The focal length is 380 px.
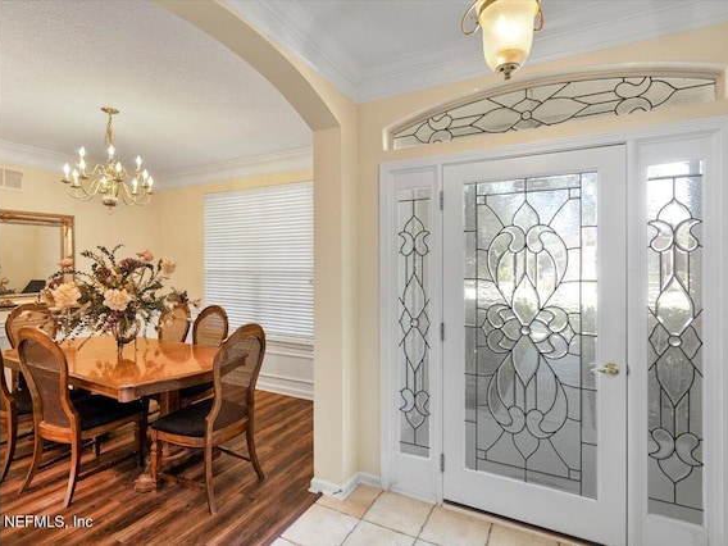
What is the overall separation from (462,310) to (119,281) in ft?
8.00

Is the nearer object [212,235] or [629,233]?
[629,233]

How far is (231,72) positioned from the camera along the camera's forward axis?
256cm

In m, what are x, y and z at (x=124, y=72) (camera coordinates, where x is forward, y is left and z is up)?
(2.51, 1.59, 1.33)

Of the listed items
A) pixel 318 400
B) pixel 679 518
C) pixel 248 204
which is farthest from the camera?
pixel 248 204

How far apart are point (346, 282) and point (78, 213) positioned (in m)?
3.98

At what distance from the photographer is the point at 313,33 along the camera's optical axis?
2.11 meters

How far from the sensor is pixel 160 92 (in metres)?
2.81

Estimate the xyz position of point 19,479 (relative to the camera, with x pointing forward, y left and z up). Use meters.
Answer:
(2.62, 2.39, -1.44)

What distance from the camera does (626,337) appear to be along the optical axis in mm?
1960

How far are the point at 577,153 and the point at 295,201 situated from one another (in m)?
3.05

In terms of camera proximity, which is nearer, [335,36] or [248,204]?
[335,36]

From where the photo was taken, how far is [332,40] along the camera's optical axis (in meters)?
2.20

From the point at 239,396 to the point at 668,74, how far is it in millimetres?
3058

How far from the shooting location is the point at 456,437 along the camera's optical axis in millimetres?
2359

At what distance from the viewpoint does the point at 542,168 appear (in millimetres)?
2113

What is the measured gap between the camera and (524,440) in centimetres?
220

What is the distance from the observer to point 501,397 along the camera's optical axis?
2.26m

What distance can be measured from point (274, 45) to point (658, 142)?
197 cm

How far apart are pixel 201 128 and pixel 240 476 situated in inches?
119

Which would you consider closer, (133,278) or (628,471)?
(628,471)

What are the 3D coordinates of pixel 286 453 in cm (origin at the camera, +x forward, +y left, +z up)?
(309, 63, -147)

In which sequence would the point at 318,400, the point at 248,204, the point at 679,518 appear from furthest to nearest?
1. the point at 248,204
2. the point at 318,400
3. the point at 679,518
